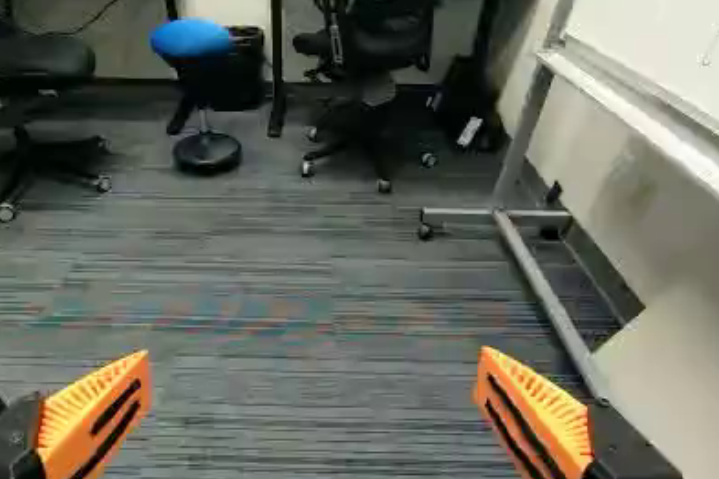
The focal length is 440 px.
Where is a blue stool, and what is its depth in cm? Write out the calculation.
Position in the image: (196, 46)
Opposite edges: (186, 20), (218, 172)
Span in the image = sqrt((218 - 186)^2 + (172 - 20)^2) = 155 px
Physical span: about 62.3 cm
Depth = focal length * physical span / span in the image = 440 * 62.3 / 155 = 176.9 cm
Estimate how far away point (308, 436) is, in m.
1.07
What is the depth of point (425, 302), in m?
1.43
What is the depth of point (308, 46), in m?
1.88
